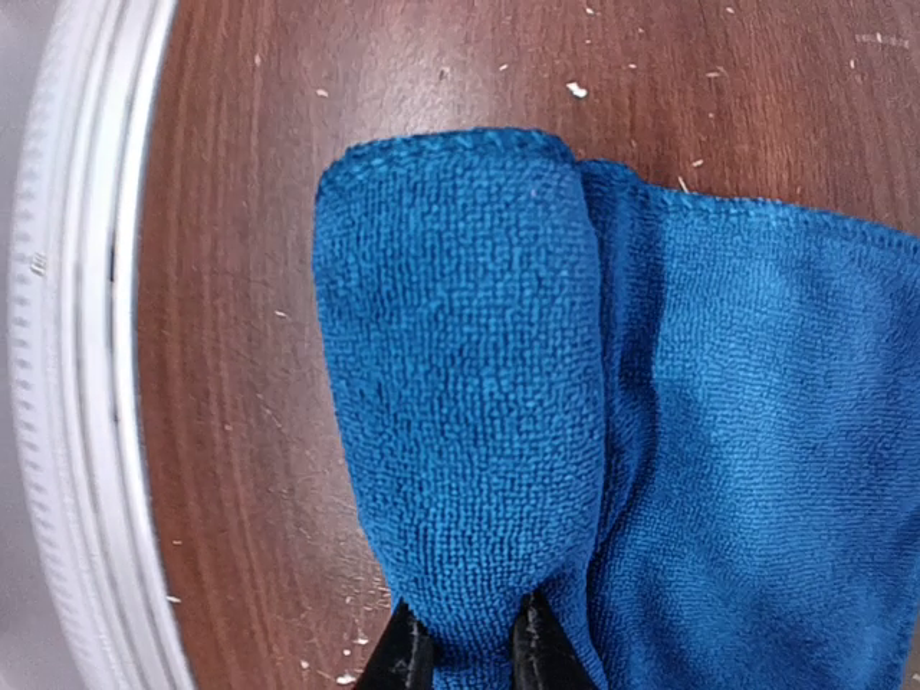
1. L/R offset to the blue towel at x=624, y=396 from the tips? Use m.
0.03 to the right
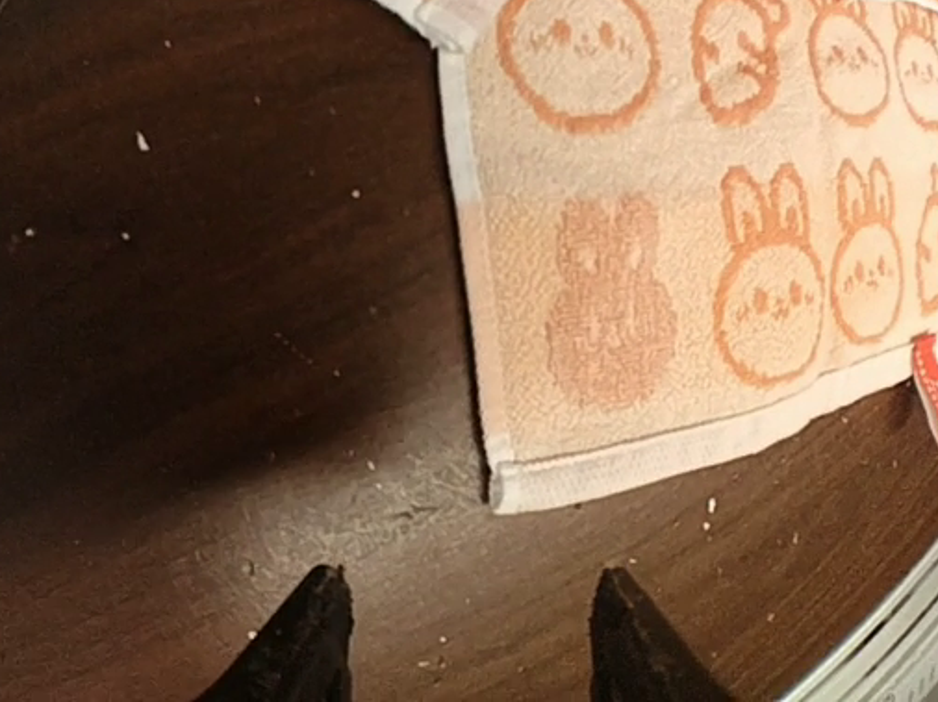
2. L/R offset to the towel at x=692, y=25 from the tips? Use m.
0.07 to the right
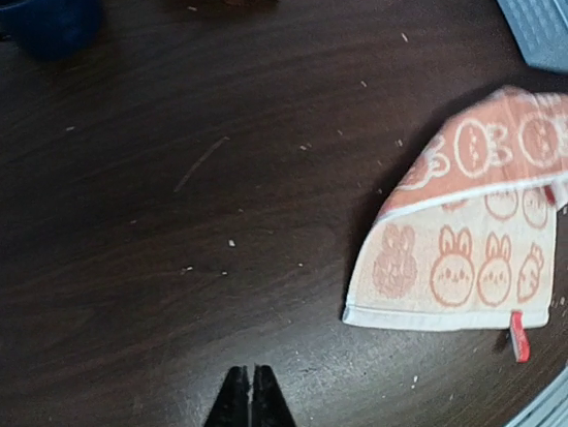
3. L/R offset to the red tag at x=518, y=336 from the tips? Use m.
0.26 to the right
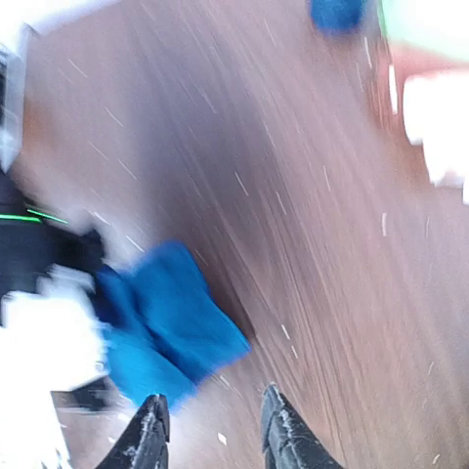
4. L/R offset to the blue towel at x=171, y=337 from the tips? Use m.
0.04 to the left
